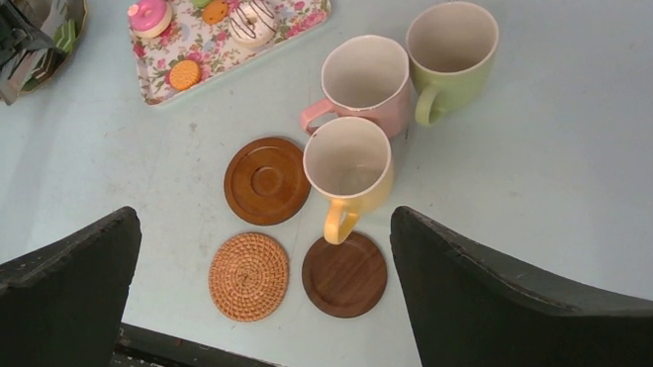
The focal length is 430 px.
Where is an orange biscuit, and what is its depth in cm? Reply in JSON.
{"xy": [183, 77], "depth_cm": 61.4}
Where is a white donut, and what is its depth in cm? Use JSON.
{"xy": [253, 21], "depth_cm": 58.0}
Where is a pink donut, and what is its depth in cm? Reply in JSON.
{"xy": [148, 13], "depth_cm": 65.6}
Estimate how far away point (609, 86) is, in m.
0.428
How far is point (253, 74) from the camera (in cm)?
58.7
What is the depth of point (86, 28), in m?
0.749
